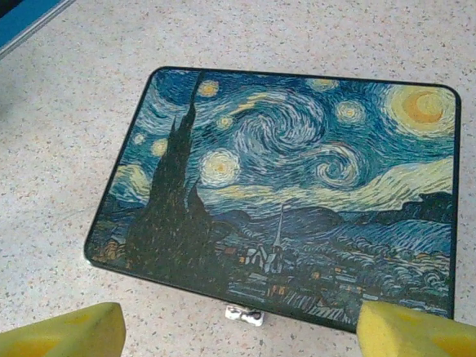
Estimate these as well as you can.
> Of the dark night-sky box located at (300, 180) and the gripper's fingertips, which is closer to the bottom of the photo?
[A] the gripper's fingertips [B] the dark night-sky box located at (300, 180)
A
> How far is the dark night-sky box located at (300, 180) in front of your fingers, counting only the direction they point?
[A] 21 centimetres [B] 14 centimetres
B
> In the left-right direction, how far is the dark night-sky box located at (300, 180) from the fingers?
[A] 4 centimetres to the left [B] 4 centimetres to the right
B
